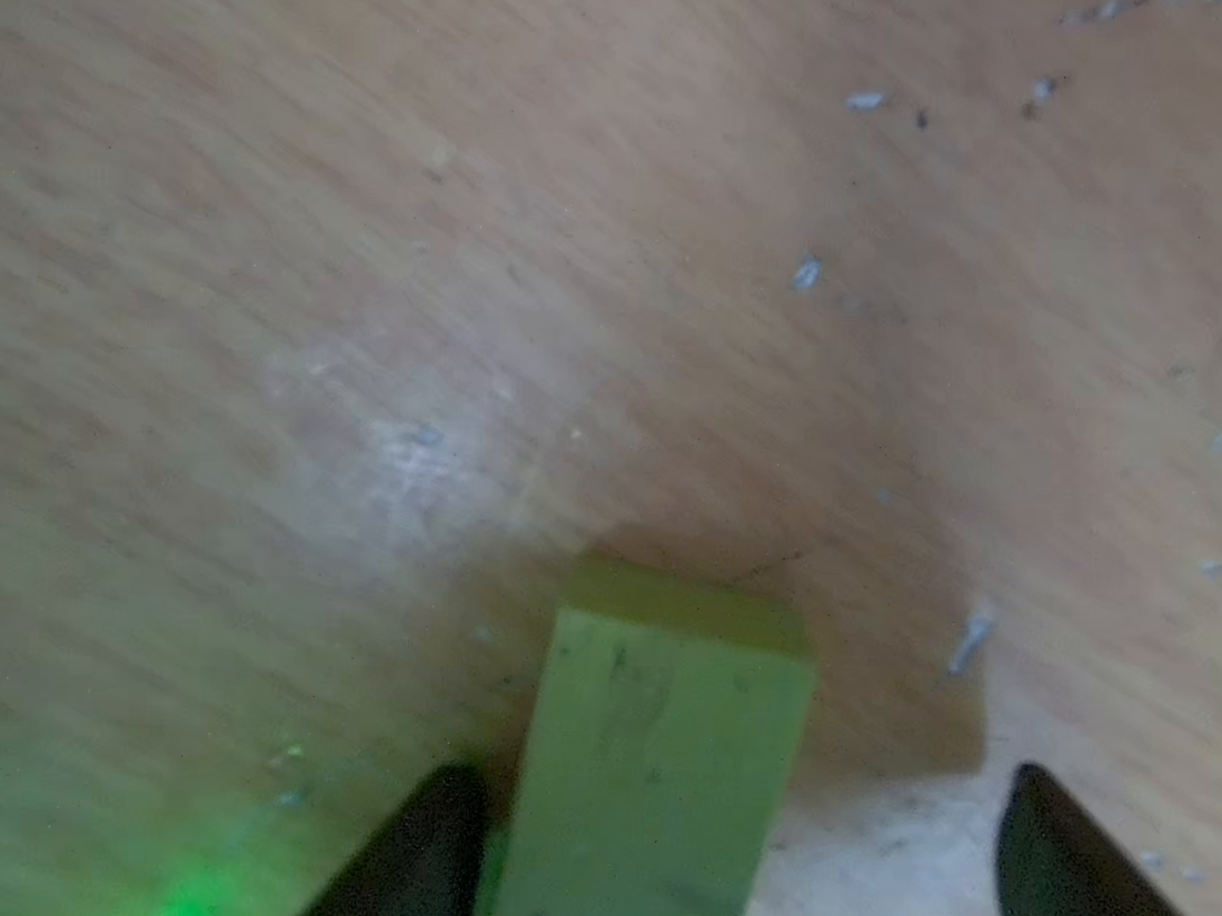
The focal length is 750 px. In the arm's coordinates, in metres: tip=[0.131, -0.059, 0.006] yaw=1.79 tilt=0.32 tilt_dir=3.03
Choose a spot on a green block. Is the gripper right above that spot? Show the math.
Green block: pixel (671, 708)
Going straight down, the gripper lands at: (723, 804)
Error right in the image: about -0.007 m
Error up in the image: about 0.020 m
Image right, in the arm's axes = (cos(yaw), sin(yaw)) = (cos(1.79), sin(1.79)) = (-0.217, 0.976)
Image up, in the arm's axes = (-sin(yaw), cos(yaw)) = (-0.976, -0.217)
Move = error right * image right + error up * image up = -0.007 * (-0.217, 0.976) + 0.020 * (-0.976, -0.217) = (-0.018, -0.011) m
New position = tip + move = (0.131, -0.059) + (-0.018, -0.011) = (0.113, -0.070) m
Distance to move = sqrt((-0.018)^2 + (-0.011)^2) = 0.021 m
Lined up (within 0.02 m)? 0.021 >= 0.02, so no
